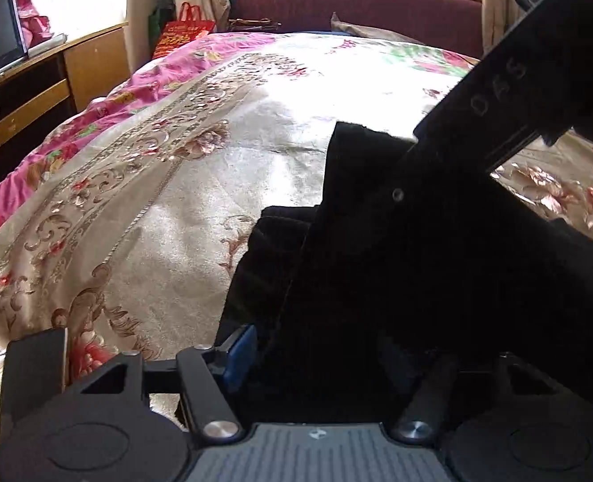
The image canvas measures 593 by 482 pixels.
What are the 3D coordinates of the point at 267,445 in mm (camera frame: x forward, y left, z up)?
(55, 6, -39)

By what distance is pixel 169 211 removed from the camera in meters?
0.287

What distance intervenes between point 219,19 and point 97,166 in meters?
1.853

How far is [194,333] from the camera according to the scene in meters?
0.204

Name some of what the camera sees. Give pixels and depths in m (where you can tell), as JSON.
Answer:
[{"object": "floral bedspread", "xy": [159, 213], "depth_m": 0.286}, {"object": "wooden cabinet", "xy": [48, 79]}, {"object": "maroon headboard", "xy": [359, 4], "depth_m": 1.587}, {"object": "flat dark phone-like slab", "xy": [35, 372]}, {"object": "black pants", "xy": [403, 279]}]

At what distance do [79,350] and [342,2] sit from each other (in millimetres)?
2107

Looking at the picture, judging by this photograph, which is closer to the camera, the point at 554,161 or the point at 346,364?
the point at 346,364

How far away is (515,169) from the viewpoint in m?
0.364

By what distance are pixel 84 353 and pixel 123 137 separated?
348 mm

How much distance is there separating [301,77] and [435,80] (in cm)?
33.0

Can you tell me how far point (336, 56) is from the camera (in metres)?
0.770

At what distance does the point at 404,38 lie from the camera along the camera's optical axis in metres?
1.539

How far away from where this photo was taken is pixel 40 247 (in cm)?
26.7

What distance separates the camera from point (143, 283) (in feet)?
0.759

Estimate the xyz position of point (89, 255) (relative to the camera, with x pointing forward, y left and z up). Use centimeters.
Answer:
(25.7, 18.8, -1.1)

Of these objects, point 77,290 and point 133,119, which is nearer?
point 77,290

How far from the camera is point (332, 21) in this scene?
1.655m

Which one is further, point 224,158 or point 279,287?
point 224,158
